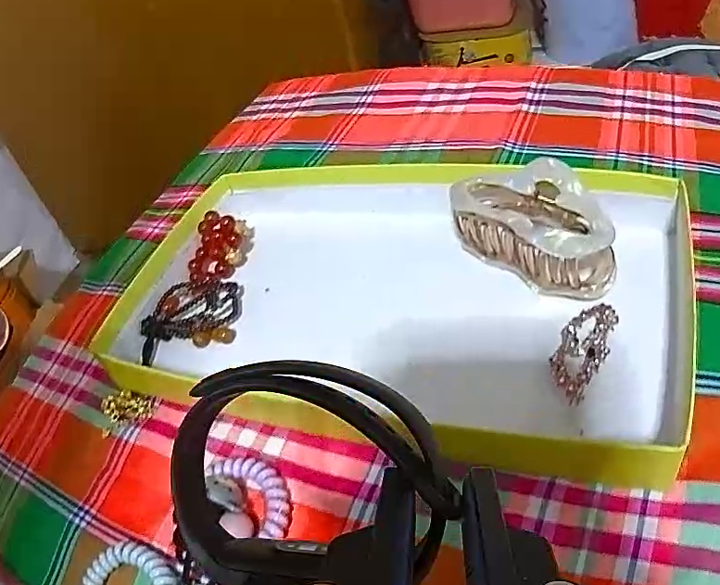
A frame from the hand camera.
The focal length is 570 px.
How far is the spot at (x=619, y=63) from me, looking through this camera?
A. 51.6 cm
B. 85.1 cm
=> B. 85.1 cm
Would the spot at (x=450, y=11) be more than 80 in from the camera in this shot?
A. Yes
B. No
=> B. No
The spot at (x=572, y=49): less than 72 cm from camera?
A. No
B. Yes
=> A. No
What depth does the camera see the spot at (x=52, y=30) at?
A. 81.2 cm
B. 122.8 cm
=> A. 81.2 cm
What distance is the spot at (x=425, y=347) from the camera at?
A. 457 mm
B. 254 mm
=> B. 254 mm
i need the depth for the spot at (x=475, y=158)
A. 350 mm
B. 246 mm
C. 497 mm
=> A. 350 mm
